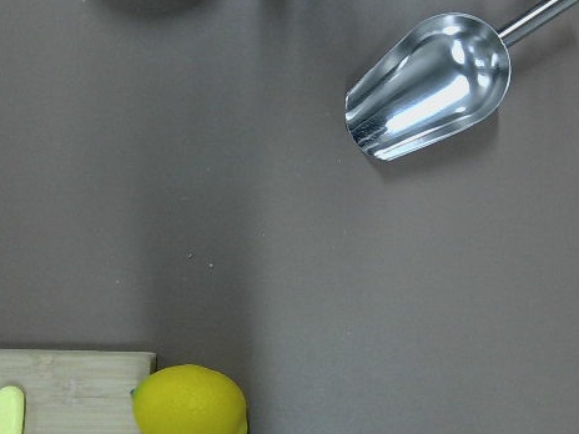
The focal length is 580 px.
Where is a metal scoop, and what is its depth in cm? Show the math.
Position in the image: (443, 79)
Opposite edges: (433, 16), (505, 92)
Apparent size = √((505 - 433)² + (92 - 16)²) = 105 px
True size ≈ 8.8 cm
Depth = focal length · true size / apparent size = 580 · 8.8 / 105 = 48.6 cm
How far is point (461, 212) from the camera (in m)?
0.507
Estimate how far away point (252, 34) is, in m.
0.516
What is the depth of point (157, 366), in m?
0.482
